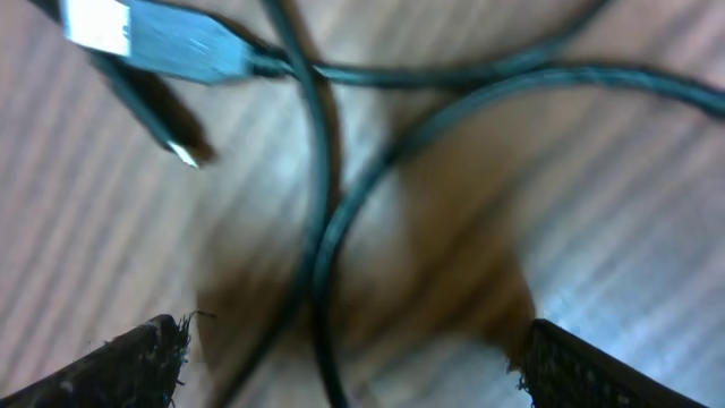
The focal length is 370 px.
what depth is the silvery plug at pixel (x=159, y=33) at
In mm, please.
86
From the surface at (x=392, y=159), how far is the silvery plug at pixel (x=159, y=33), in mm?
63
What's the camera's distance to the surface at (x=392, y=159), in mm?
93
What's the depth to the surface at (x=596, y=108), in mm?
84
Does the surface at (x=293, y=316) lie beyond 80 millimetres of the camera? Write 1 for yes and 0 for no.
1
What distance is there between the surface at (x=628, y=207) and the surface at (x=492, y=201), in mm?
32
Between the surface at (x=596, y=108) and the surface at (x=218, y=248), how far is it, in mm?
103
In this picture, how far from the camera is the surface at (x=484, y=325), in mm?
98
